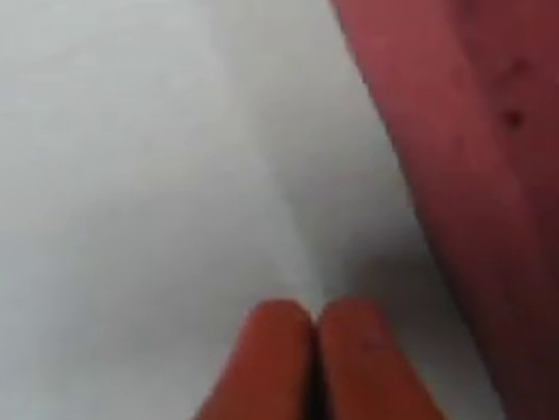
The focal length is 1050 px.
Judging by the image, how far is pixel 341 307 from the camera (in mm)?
115

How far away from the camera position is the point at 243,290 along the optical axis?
0.465 feet

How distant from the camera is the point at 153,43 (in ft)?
0.440

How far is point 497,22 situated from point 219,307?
64 millimetres

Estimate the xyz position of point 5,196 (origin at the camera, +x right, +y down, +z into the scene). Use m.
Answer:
(-0.035, -0.002, 0.135)

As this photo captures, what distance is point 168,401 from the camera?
14.3 centimetres

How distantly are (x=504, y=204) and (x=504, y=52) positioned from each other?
1.7 centimetres

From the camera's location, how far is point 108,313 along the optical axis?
140 millimetres

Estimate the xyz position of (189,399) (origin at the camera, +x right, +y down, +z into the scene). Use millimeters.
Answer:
(-12, 25, 143)

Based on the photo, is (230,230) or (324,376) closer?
(324,376)

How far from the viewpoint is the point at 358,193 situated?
0.464 ft

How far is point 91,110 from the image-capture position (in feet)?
0.442

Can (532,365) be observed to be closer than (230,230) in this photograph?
Yes

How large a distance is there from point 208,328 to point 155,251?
0.041 ft

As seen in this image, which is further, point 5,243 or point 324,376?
point 5,243

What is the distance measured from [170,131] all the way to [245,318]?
27 millimetres

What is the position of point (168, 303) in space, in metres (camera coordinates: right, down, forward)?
(-0.015, 0.012, 0.141)

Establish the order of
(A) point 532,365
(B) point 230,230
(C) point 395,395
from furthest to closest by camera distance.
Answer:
1. (B) point 230,230
2. (A) point 532,365
3. (C) point 395,395

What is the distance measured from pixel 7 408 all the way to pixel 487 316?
0.205 ft

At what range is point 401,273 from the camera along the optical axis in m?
0.144

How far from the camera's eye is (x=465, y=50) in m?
0.092

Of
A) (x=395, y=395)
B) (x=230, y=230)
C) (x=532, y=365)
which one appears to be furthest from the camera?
(x=230, y=230)
